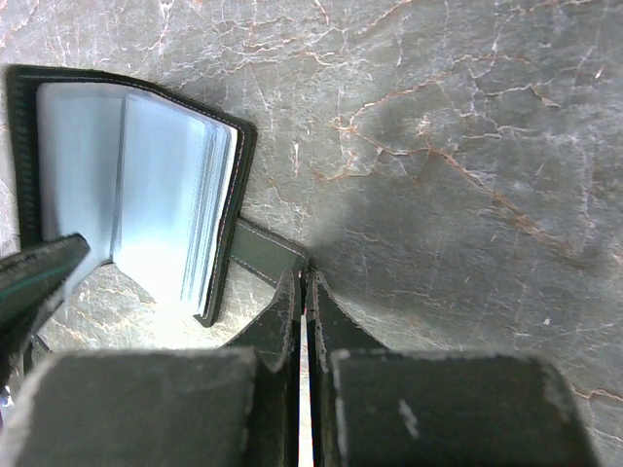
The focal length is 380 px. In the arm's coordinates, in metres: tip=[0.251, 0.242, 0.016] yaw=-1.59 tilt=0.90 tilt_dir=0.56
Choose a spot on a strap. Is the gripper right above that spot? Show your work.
Strap: at (265, 253)
Going straight down, the gripper lands at: (313, 276)
Error right in the picture ~ -0.024 m
Error up in the picture ~ 0.008 m
Picture right, in the arm's axes = (cos(yaw), sin(yaw)) = (cos(-1.59), sin(-1.59)) = (-0.019, -1.000)
Picture up, in the arm's axes = (-sin(yaw), cos(yaw)) = (1.000, -0.019)
Move = error right * picture right + error up * picture up = -0.024 * (-0.019, -1.000) + 0.008 * (1.000, -0.019) = (0.008, 0.024) m
New position = tip + move = (0.251, 0.242) + (0.008, 0.024) = (0.259, 0.266) m
Distance to move = sqrt(0.008**2 + 0.024**2) = 0.025 m
Lined up (within 0.02 m)? 0.025 >= 0.02, so no
